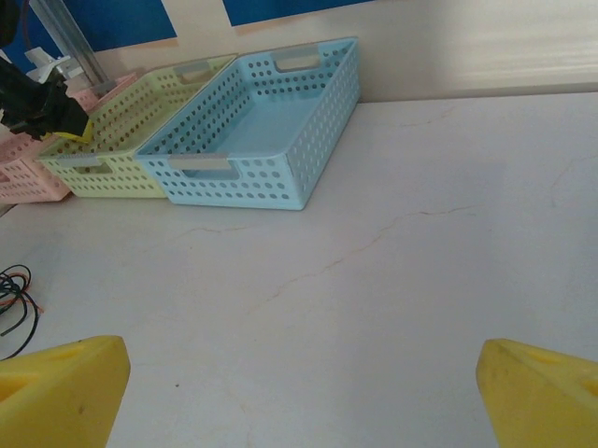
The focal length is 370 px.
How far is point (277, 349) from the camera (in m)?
0.287
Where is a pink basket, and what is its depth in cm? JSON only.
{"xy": [25, 181], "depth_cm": 54.8}
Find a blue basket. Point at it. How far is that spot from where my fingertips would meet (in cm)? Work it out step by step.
Where the fingertips would meet: pixel (302, 355), depth ≈ 9.4 cm
Blue basket: pixel (252, 144), depth ≈ 53.5 cm
Ahead = object depth - fingertip depth = 53.5 - 9.4 = 44.1 cm
Right of the fingertips ≈ -6.6 cm
Down from the fingertips ≈ -15.0 cm
Straight-line distance = √(ahead² + right² + down²) = √(44.1² + (-6.6)² + (-15.0)²) = 47.0 cm
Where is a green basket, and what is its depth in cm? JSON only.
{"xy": [100, 168], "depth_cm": 49.6}
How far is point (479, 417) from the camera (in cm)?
21.7
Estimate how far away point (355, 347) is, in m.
0.271
